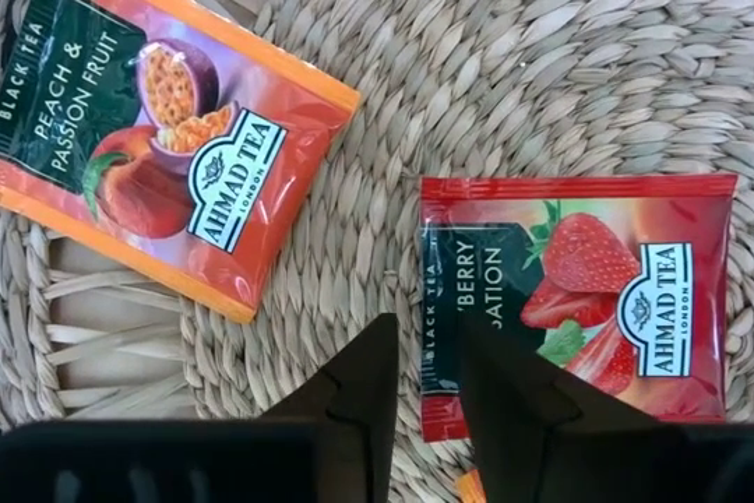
**If you're looking at the orange peach sachet seen at column 162, row 139 in the image and want to look at the red strawberry sachet seen at column 595, row 315 next, which way do you shift your gaze, left or right?**
right

**If the orange peach sachet seen at column 162, row 139 were pushed straight away from the red strawberry sachet seen at column 595, row 315, which way would it move from the camera's view, right or left?**
left

**If the robot must leave behind whichever item appears nearer the top of the photo, which of the red strawberry sachet seen at column 595, row 315 or the orange peach sachet seen at column 162, row 139 does it take?**
the red strawberry sachet

